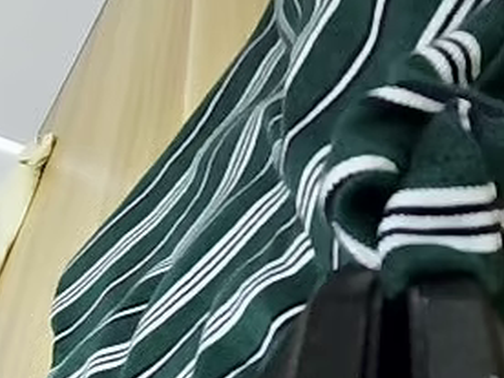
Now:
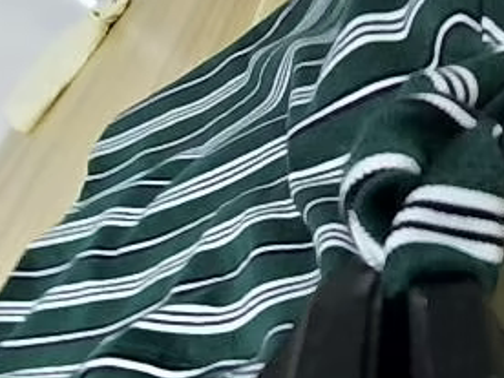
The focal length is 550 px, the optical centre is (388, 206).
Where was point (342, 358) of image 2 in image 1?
on the gripper
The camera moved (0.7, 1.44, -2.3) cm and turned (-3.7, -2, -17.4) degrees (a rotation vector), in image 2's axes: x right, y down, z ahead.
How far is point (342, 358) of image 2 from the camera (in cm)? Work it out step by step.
In image 1: it moves with the camera, so can't triangulate
Depth: about 6.9 cm
